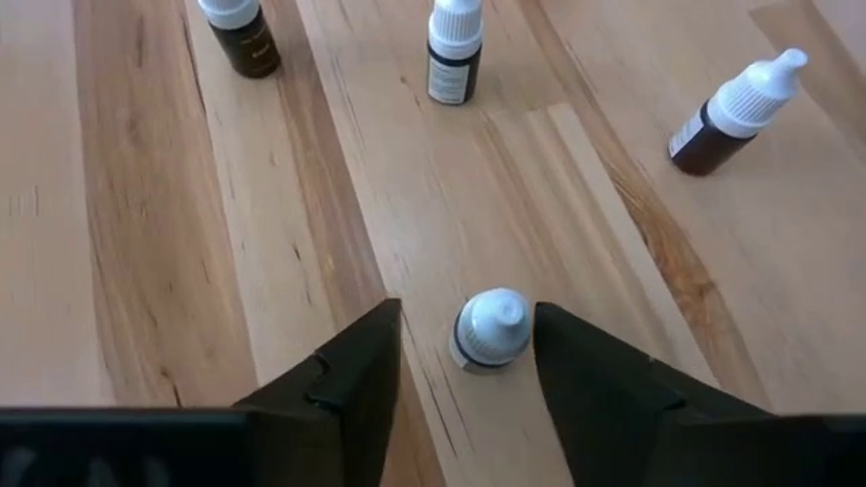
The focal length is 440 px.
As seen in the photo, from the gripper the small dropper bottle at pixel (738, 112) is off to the right.
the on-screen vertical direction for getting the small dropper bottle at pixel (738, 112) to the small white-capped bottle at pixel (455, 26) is up
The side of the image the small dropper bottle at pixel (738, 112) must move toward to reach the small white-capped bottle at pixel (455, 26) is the left.
